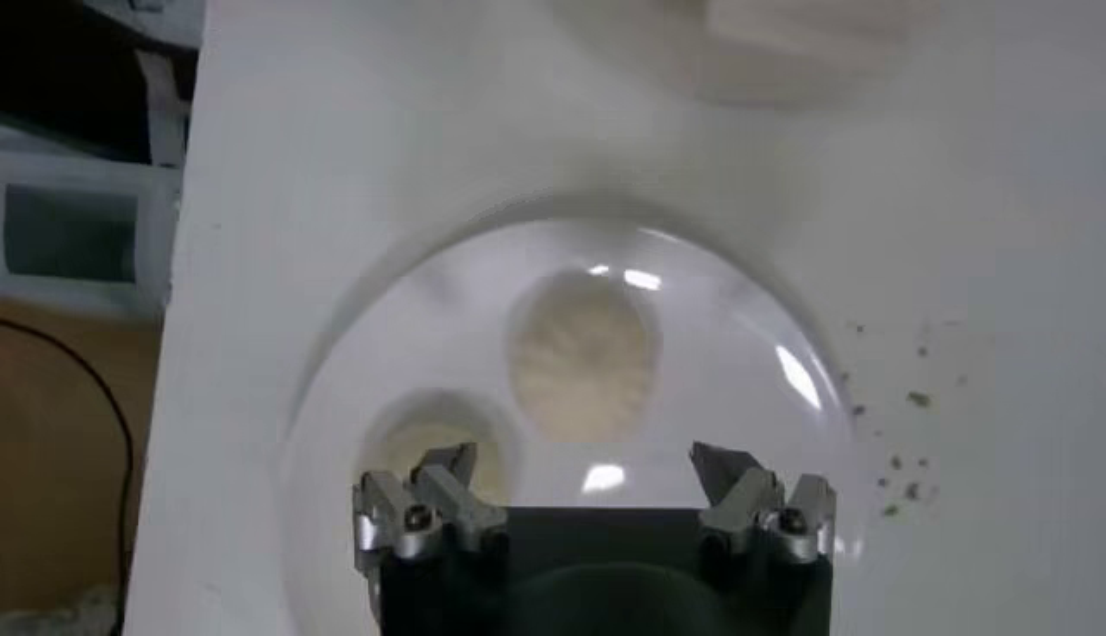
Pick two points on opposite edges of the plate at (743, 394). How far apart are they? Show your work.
Physical size ≈ 30.0 cm
Edge pixels: (288, 439), (840, 395)
Size in the image = √((840 − 288)² + (439 − 395)²) = 554 px
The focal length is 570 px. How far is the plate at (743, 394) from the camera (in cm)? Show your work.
Distance from the camera = focal length × physical size ÷ size in the image = 570 × 30.0 ÷ 554 = 30.9 cm
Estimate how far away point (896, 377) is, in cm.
35.3
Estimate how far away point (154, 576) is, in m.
0.30
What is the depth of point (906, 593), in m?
0.35
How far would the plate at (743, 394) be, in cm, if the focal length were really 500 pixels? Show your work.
Distance from the camera = focal length × physical size ÷ size in the image = 500 × 30.0 ÷ 554 = 27.1 cm
